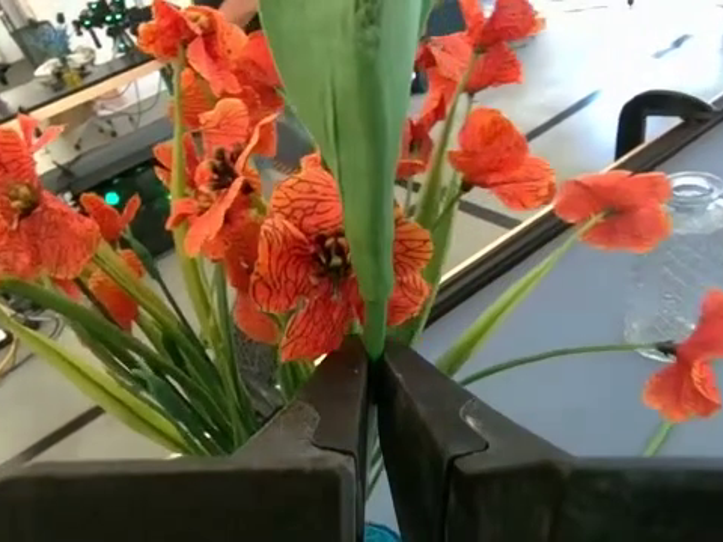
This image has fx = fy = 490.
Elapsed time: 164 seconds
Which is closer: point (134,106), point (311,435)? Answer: Point (311,435)
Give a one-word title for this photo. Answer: Flowers
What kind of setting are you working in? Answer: An indoor room with tables
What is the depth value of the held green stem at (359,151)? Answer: 87 millimetres
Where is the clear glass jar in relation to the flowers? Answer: The clear glass jar is on the right, behind some of the red-orange flowers.
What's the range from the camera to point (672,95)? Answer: 619 millimetres
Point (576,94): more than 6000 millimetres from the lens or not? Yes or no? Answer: No
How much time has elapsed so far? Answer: 164 seconds
